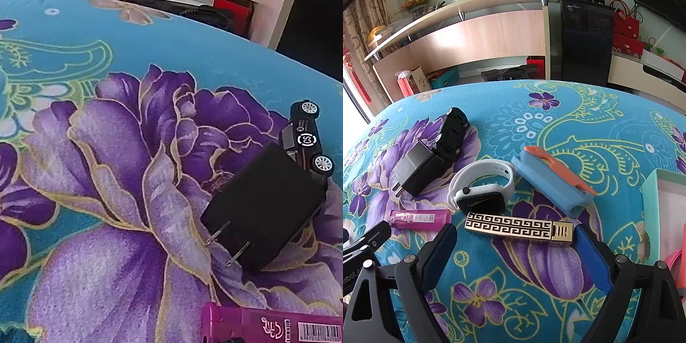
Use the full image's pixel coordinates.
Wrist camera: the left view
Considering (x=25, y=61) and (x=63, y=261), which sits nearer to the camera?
(x=63, y=261)

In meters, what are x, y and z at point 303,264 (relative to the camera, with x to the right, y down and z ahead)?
(0.071, 0.044, 0.163)

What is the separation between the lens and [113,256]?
5.25 inches

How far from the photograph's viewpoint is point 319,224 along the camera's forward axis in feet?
0.607

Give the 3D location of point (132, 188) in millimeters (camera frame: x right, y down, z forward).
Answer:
(-18, 8, 159)

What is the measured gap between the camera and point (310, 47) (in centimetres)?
107.9

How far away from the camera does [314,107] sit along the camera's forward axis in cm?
19.8

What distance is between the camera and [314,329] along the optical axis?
0.420ft

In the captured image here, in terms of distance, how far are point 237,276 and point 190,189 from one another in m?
0.049

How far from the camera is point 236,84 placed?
0.249 metres

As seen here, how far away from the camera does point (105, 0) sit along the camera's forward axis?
1.016 feet

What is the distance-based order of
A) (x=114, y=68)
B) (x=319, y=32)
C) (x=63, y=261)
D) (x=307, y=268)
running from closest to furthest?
(x=63, y=261)
(x=307, y=268)
(x=114, y=68)
(x=319, y=32)

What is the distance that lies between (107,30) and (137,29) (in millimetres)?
26

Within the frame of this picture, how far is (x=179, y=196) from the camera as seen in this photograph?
0.165 m

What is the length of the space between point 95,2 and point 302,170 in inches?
9.94

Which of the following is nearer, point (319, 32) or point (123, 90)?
point (123, 90)

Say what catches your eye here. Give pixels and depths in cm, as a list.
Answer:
- pink lighter [280,335]: 12.3 cm

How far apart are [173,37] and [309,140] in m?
0.154
